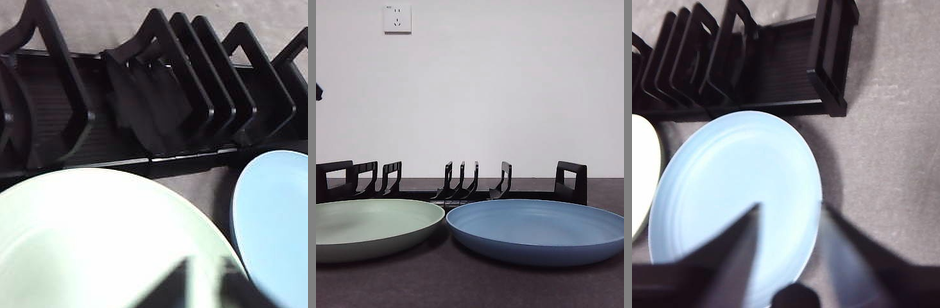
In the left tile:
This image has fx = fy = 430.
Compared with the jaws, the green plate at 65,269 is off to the left.
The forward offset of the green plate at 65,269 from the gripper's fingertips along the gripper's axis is 12.7 centimetres.
